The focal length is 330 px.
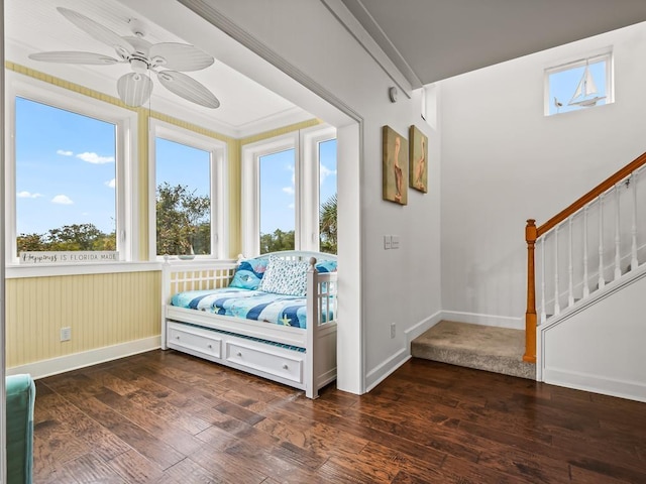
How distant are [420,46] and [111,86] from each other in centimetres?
285

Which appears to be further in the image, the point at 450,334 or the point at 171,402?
the point at 450,334

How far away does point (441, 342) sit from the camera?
10.2 ft

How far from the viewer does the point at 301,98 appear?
78.0 inches

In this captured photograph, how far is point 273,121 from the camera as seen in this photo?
4.11 meters

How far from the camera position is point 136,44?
2.05 m

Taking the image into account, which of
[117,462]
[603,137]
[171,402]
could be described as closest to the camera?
[117,462]

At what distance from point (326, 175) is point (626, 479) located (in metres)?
3.30

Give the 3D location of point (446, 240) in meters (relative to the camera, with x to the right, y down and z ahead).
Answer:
(1.50, -0.02, 4.01)

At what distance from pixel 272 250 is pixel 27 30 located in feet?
9.65

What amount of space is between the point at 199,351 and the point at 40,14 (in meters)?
2.86

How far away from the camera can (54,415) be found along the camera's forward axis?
6.74 ft

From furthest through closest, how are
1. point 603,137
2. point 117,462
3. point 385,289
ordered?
point 603,137, point 385,289, point 117,462

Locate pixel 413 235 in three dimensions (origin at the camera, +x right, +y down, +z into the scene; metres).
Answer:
(0.88, -0.06, 3.22)

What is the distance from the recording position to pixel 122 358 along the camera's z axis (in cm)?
315

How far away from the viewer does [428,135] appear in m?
3.68

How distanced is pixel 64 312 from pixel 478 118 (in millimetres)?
4604

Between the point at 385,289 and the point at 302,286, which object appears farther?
the point at 302,286

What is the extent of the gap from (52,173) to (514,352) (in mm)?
4302

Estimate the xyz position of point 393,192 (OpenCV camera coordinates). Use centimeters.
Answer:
(57, -41, 270)

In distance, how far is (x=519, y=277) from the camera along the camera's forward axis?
3557 millimetres

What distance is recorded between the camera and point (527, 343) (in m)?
2.67
